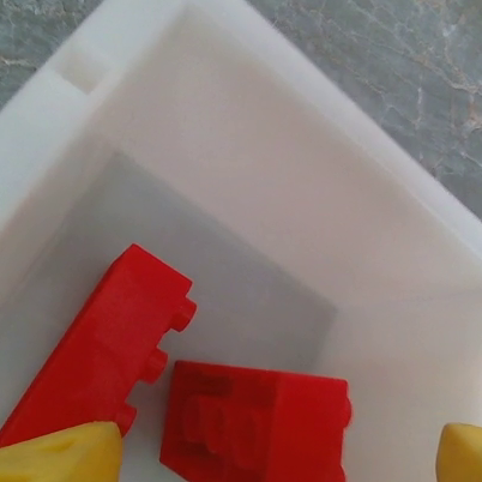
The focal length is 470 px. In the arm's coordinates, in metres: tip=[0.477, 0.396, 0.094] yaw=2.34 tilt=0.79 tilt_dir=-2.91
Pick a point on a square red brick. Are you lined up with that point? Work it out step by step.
Square red brick: at (258, 441)
Spot straight below the gripper: (275, 443)
Offset right in the image ≈ -0.001 m
Offset up in the image ≈ 0.000 m
Image right, in the arm's axes = (cos(yaw), sin(yaw)) = (cos(2.34), sin(2.34)) = (-0.696, 0.718)
Image up, in the arm's axes = (-sin(yaw), cos(yaw)) = (-0.718, -0.696)
Move = offset right · image right + offset up · image up = -0.001 · (-0.696, 0.718) + 0.000 · (-0.718, -0.696) = (0.001, -0.001) m
Goal = tip + move = (0.477, 0.396) + (0.001, -0.001) = (0.478, 0.395) m
Length of the move = √(0.001² + (-0.001)²) = 0.001 m
Lined up (within 0.02 m)? 0.001 < 0.02, so yes
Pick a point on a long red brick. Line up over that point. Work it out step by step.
Long red brick: at (97, 347)
Spot straight below the gripper: (275, 443)
Offset right in the image ≈ -0.032 m
Offset up in the image ≈ 0.020 m
Image right, in the arm's axes = (cos(yaw), sin(yaw)) = (cos(2.34), sin(2.34)) = (-0.696, 0.718)
Image up, in the arm's axes = (-sin(yaw), cos(yaw)) = (-0.718, -0.696)
Move = offset right · image right + offset up · image up = -0.032 · (-0.696, 0.718) + 0.020 · (-0.718, -0.696) = (0.008, -0.037) m
Goal = tip + move = (0.477, 0.396) + (0.008, -0.037) = (0.485, 0.359) m
Length of the move = √(0.008² + (-0.037)²) = 0.038 m
Lined up before the move (within 0.02 m)? 0.038 ≥ 0.02, so no
